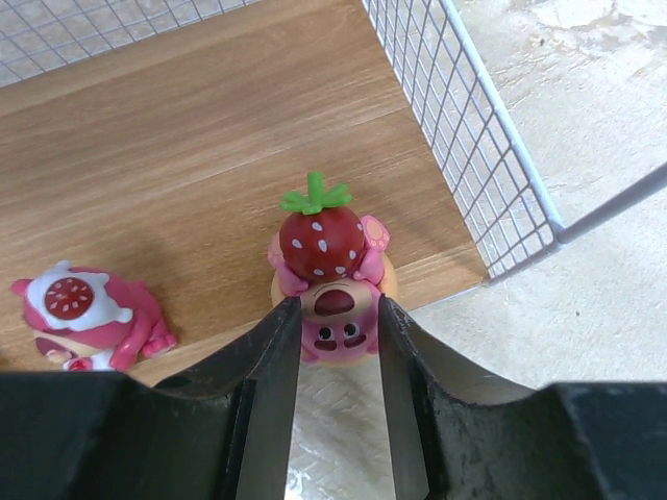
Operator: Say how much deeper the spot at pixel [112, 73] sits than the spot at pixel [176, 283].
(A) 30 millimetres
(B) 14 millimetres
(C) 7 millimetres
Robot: A
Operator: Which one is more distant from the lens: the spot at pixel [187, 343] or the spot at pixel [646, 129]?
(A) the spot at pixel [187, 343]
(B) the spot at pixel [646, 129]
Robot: B
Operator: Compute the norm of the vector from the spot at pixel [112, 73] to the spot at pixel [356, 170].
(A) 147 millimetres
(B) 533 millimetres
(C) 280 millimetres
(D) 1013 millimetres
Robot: A
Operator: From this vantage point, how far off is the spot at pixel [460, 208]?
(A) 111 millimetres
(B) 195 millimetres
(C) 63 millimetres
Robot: B
